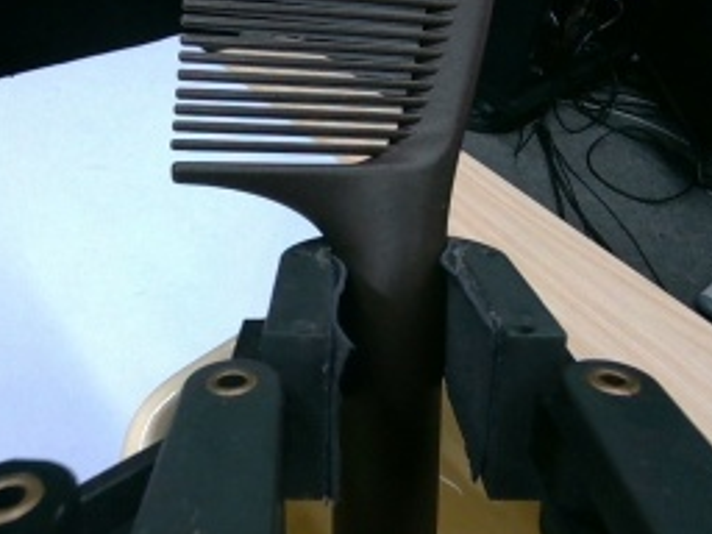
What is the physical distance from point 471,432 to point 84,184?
27.7 centimetres

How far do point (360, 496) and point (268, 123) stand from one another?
64 millimetres

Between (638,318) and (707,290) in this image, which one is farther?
(707,290)

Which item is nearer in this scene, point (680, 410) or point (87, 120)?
point (680, 410)

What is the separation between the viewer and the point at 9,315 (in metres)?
0.246

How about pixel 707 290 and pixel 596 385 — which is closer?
pixel 596 385

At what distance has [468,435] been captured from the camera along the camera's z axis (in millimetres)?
88

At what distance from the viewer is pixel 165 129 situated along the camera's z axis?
34.7cm

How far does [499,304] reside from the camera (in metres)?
0.084

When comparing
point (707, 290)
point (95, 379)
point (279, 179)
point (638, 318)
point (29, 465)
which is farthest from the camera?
point (707, 290)

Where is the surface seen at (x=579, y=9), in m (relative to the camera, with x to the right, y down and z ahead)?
(0.589, -0.678, 1.587)

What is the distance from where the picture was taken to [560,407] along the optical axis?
72mm

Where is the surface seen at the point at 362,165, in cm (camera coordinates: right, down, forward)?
(0.1, -1.6, 9.5)

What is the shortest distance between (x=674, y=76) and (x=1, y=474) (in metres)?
1.772

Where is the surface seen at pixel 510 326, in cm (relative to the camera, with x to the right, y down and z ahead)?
(2.0, 0.8, 7.8)

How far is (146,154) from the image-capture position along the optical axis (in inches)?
12.97

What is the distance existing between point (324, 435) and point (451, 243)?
4.5 centimetres

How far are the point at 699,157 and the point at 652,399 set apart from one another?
164.8cm

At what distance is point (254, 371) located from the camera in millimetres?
73

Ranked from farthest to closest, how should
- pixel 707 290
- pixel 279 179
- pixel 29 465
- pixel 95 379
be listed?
pixel 707 290 → pixel 95 379 → pixel 279 179 → pixel 29 465

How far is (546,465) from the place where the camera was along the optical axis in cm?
7.6

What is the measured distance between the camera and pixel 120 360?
23.9cm

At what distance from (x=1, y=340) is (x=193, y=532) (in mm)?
227
